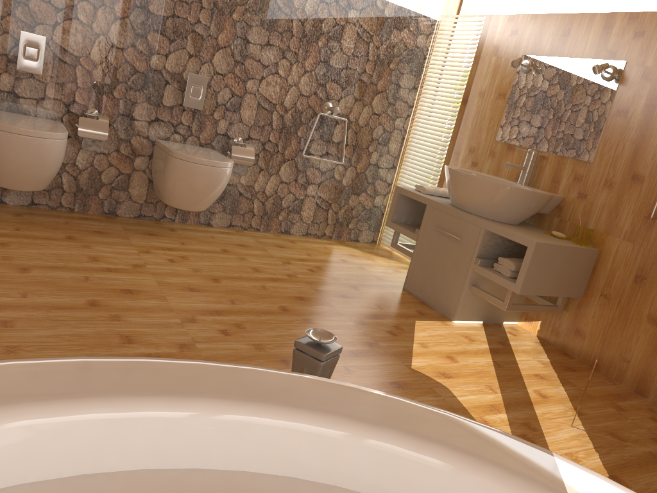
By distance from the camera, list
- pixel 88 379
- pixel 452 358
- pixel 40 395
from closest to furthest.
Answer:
pixel 40 395 → pixel 88 379 → pixel 452 358

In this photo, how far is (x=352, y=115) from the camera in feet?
13.1

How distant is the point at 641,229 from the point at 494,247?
27.0 inches

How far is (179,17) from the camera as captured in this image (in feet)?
10.7

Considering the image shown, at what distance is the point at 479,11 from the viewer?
398 centimetres

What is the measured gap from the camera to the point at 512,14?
3540 millimetres

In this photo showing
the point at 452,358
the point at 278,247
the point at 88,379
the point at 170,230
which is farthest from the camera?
the point at 278,247

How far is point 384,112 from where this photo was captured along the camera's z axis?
4.12 m

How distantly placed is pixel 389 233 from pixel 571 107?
169 centimetres

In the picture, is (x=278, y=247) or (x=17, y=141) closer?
(x=17, y=141)

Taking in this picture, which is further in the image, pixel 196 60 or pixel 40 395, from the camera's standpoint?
pixel 196 60

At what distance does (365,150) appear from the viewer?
13.6 ft

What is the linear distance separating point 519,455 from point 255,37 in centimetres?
341

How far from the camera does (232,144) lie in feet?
12.0

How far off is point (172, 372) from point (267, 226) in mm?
3509

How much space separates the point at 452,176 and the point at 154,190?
5.88 feet

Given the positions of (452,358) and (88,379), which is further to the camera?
(452,358)

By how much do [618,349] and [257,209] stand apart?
8.12 ft

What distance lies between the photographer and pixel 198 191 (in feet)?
10.4

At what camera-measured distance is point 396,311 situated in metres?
3.01

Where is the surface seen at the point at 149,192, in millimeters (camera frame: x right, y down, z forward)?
(-1098, -329, 3495)

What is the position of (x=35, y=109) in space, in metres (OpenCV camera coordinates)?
(-1.57, -0.74, 3.06)

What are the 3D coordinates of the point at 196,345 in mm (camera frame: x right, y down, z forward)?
(-480, 361, 2071)
